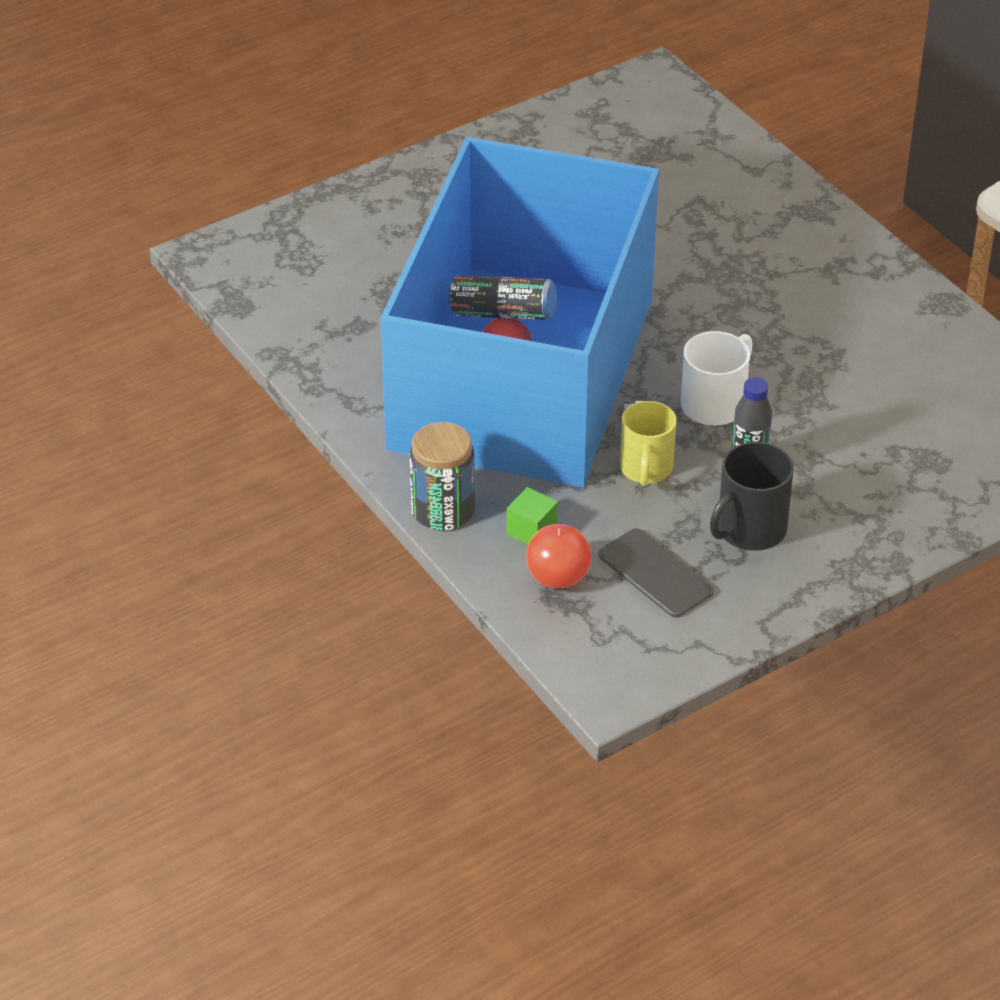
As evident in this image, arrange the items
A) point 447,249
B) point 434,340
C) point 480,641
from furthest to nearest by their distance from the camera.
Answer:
point 480,641, point 447,249, point 434,340

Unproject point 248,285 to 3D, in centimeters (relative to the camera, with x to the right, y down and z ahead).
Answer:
(-34.2, -29.2, 362.6)

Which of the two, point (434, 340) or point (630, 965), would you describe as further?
point (630, 965)

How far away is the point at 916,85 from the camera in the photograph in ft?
17.05

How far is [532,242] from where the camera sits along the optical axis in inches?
141.14

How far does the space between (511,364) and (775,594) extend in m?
0.42

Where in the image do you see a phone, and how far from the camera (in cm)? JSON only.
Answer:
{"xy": [656, 572], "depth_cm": 322.7}

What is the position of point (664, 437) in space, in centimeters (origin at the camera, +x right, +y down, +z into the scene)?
(20.4, -7.7, 330.2)

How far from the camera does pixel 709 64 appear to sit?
206.60 inches

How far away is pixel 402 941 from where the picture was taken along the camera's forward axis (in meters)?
3.74

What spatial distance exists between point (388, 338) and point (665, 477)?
396 millimetres

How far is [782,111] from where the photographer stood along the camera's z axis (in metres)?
5.14

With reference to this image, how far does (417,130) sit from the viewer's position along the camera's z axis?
5092 mm

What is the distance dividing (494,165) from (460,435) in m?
0.46

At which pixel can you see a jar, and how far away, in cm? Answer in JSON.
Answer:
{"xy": [442, 476], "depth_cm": 321.8}

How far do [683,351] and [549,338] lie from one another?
179 millimetres

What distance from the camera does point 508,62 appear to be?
5.25 m

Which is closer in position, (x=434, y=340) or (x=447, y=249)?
(x=434, y=340)

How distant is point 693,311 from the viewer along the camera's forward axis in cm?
358.8
